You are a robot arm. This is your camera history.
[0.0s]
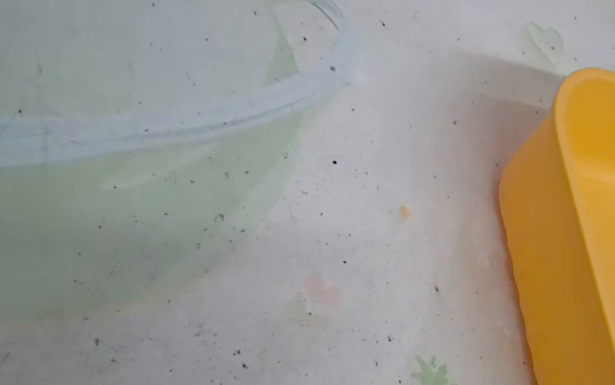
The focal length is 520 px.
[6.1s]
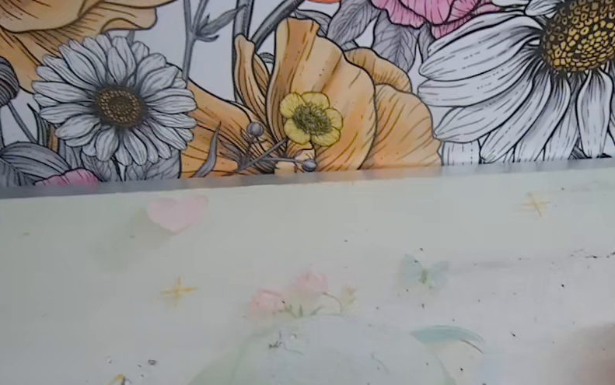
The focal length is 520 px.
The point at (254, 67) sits 51 centimeters from the camera.
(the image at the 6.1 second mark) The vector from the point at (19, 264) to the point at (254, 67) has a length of 24 centimeters.
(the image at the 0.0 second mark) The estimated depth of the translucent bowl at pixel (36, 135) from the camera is 22 centimeters.
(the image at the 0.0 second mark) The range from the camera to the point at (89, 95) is 23 centimeters.
